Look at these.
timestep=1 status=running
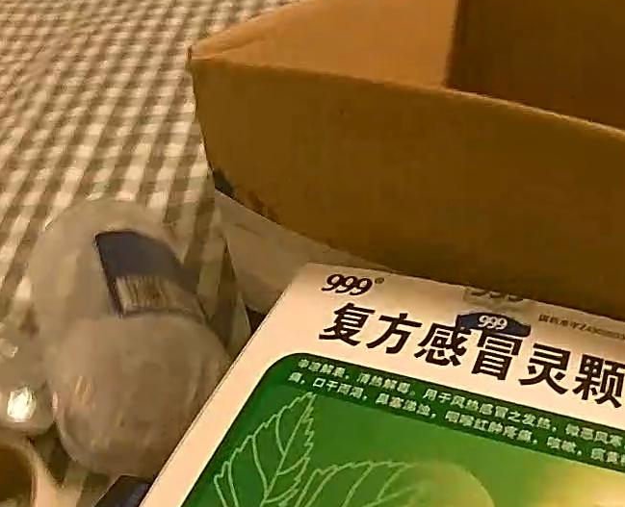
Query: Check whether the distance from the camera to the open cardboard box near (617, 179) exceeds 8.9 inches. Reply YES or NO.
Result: NO.
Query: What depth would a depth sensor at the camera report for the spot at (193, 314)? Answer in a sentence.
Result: From the lens, the spot at (193, 314) is about 7.0 inches away.
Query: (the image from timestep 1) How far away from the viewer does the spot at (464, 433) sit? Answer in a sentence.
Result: From where the picture was taken, the spot at (464, 433) is about 3.5 inches away.
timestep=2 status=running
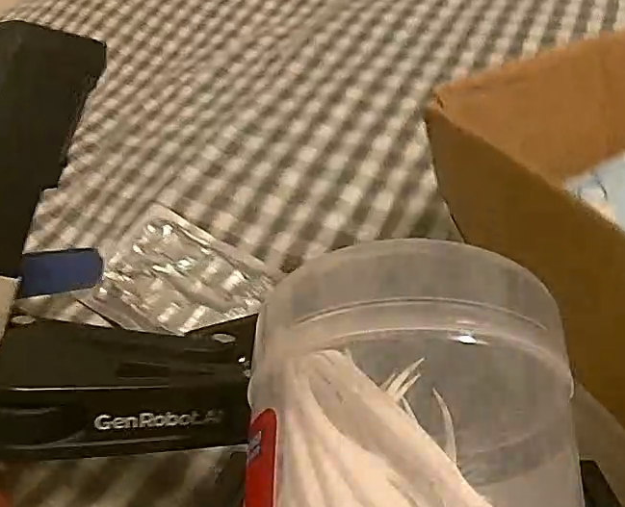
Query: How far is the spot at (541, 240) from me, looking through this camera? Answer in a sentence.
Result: Relative to the camera, the spot at (541, 240) sits at a depth of 5.8 inches.
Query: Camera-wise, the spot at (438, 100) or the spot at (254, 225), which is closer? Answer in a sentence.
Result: Of the spot at (438, 100) and the spot at (254, 225), the one in front from the camera's view is the spot at (438, 100).
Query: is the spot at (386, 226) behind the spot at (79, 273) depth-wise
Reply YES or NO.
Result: YES.
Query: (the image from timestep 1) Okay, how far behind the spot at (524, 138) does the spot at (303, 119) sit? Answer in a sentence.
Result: The camera's distance to the spot at (303, 119) is greater than its distance to the spot at (524, 138) by 1.1 inches.
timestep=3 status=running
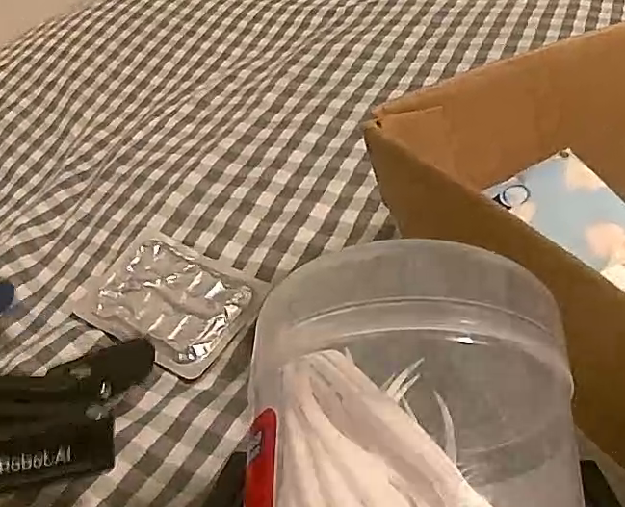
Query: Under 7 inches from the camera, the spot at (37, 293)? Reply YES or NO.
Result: NO.
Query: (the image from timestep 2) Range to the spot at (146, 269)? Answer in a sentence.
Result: Looking through the camera, the spot at (146, 269) is about 11.5 inches away.
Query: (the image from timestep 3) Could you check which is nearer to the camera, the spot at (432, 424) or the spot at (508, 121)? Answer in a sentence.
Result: Of the spot at (432, 424) and the spot at (508, 121), the camera is closer to the spot at (432, 424).
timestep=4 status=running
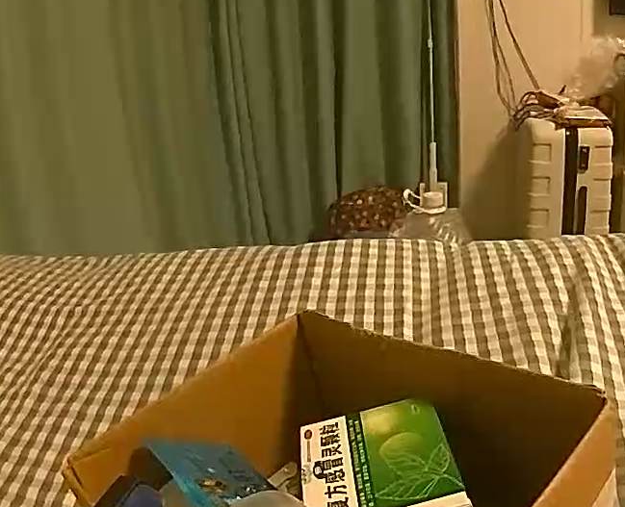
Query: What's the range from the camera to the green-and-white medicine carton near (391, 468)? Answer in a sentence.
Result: From the lens, the green-and-white medicine carton near (391, 468) is about 10.2 inches away.
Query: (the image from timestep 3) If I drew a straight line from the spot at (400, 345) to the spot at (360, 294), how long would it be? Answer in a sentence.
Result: The spot at (360, 294) lies at a distance from the spot at (400, 345) of about 0.5 inches.
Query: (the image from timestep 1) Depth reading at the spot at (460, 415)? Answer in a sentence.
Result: The camera is separated from the spot at (460, 415) by 3.6 inches.
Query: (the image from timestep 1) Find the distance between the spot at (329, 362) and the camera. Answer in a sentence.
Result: Measured from the camera, the spot at (329, 362) is 4.2 inches away.
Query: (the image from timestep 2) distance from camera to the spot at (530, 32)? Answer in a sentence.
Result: The camera is separated from the spot at (530, 32) by 14.8 inches.
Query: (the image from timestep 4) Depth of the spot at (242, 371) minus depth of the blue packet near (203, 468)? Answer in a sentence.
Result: The depth of the spot at (242, 371) minus the depth of the blue packet near (203, 468) comes out to 2.3 inches.
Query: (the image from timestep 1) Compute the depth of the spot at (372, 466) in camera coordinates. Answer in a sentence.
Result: The spot at (372, 466) is at a depth of 3.5 inches.
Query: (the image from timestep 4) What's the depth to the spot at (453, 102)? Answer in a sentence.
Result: The spot at (453, 102) has a depth from the camera of 83.5 inches.
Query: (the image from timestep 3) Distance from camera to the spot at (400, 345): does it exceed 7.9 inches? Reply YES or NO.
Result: NO.
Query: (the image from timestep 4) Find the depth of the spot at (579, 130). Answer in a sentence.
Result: The range from the camera to the spot at (579, 130) is 63.8 inches.
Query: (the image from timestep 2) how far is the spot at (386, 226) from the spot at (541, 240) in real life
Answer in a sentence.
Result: The distance separating the spot at (541, 240) and the spot at (386, 226) is roughly 5.6 inches.
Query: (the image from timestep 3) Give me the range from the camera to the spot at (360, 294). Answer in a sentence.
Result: The estimated depth of the spot at (360, 294) from the camera is 4.0 inches.
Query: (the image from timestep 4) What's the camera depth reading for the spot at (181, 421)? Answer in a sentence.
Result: The spot at (181, 421) sits 12.8 inches from the camera.
